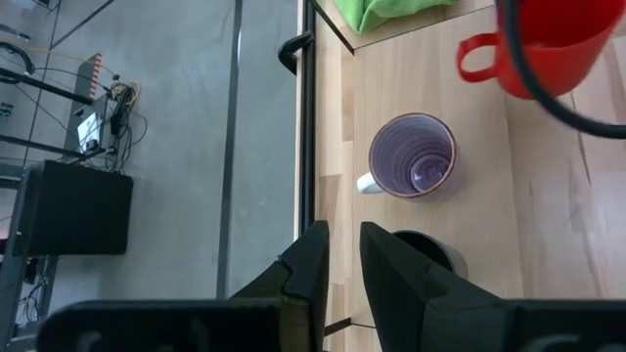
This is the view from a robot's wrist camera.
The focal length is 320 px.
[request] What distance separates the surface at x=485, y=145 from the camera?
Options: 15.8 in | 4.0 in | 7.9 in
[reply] 15.8 in
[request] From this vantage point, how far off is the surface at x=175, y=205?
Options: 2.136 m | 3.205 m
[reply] 2.136 m
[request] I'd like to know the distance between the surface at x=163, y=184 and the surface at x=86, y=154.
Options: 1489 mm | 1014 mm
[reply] 1014 mm
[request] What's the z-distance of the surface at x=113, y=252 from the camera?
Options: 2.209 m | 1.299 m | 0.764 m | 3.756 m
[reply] 2.209 m
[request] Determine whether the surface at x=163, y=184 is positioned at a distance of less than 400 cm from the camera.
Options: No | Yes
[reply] Yes
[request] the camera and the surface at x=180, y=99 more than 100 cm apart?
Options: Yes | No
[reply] Yes
